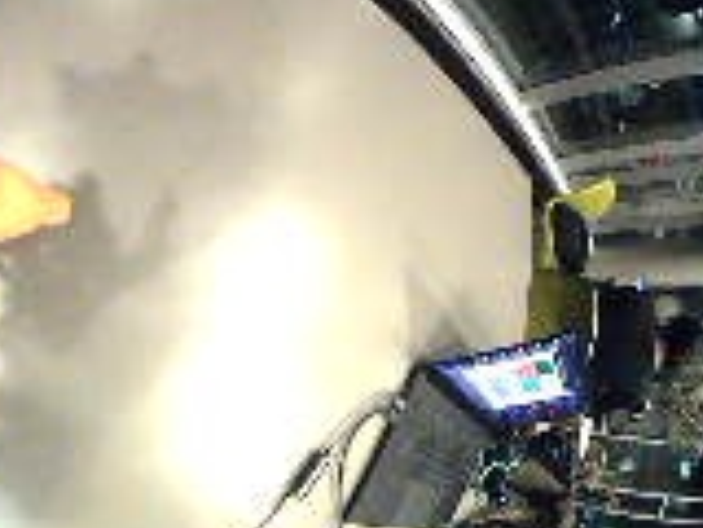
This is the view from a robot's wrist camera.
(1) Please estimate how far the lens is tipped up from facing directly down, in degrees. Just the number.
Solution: 44
